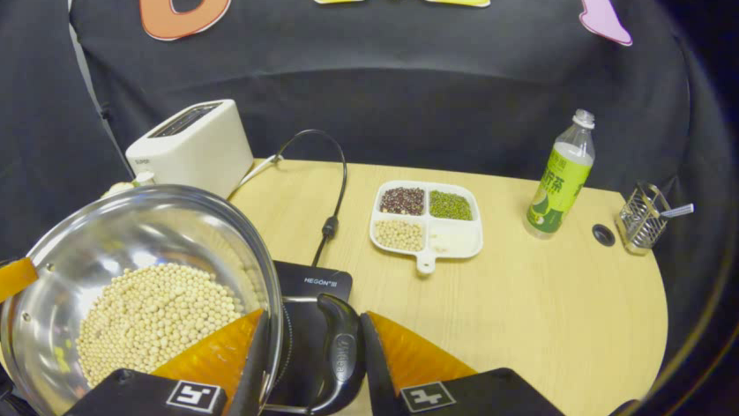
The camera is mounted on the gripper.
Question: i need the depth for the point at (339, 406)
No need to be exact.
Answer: 10 cm.

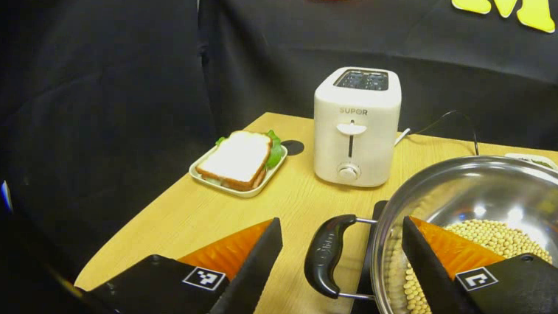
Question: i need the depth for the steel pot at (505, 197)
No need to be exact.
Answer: 17 cm.

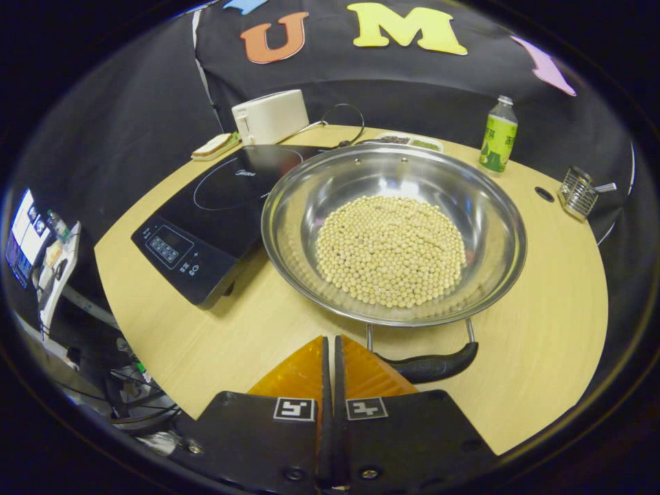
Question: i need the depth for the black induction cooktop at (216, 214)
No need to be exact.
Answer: 28 cm.

